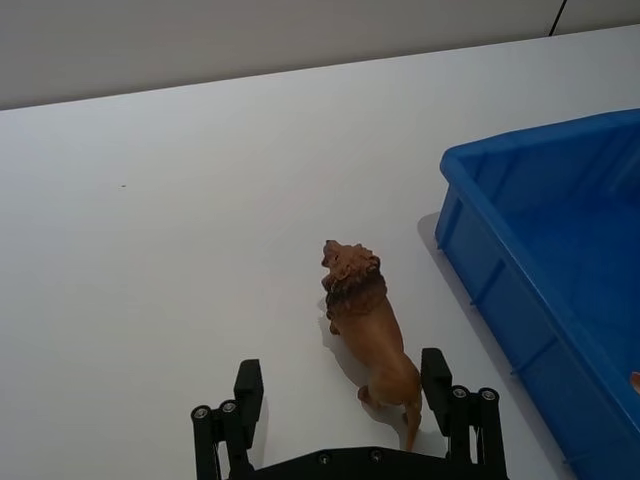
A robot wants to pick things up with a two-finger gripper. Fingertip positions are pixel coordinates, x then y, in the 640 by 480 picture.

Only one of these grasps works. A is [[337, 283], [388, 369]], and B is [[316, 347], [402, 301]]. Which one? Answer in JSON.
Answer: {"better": "B", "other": "too_narrow"}

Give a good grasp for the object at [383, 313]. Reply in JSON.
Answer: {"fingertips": [[312, 347], [408, 312]]}

